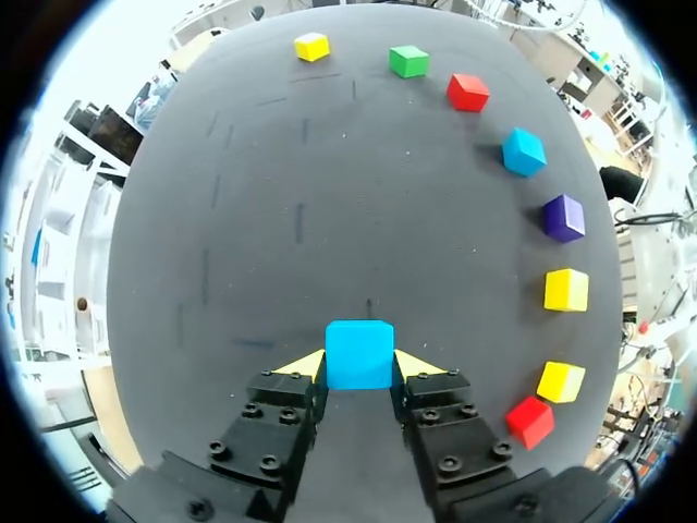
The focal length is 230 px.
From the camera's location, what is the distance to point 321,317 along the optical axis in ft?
0.497

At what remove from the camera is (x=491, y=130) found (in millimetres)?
171

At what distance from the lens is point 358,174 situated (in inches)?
6.56

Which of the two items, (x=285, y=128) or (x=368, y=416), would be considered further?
(x=285, y=128)

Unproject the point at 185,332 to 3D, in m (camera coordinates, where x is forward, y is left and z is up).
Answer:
(0.152, 0.151, -0.058)

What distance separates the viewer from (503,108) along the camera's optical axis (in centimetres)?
17.7

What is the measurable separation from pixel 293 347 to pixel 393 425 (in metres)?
0.094

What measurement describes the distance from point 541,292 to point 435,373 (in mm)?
140

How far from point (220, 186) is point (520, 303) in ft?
0.893

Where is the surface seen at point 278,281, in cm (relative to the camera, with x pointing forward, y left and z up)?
(15.6, 5.7, -1.1)

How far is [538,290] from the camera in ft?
0.482

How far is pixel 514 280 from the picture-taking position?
0.149 meters

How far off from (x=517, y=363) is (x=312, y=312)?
0.166 meters

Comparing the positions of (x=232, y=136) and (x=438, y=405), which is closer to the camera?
(x=438, y=405)

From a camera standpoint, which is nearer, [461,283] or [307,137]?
[461,283]

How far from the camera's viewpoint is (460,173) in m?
0.164

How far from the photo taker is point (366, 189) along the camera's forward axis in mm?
164

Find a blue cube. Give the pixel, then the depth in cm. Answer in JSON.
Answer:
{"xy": [359, 349], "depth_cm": 10.0}
